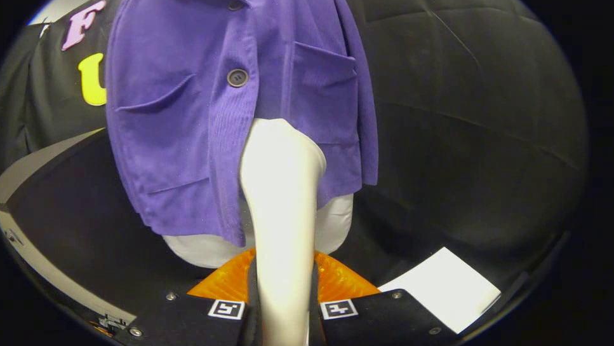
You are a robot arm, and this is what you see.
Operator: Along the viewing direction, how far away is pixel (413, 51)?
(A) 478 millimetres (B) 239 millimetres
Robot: A
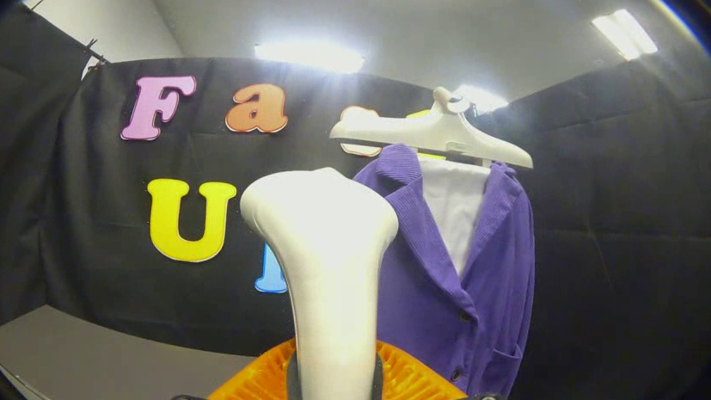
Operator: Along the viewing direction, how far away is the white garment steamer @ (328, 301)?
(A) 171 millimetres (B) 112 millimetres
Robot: B
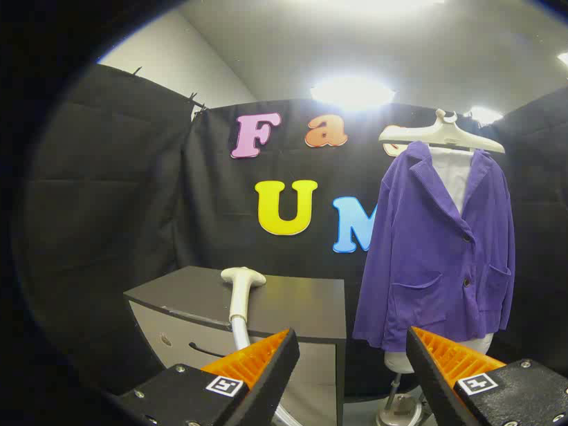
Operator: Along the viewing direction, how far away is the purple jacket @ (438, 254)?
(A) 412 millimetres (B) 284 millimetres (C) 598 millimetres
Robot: A
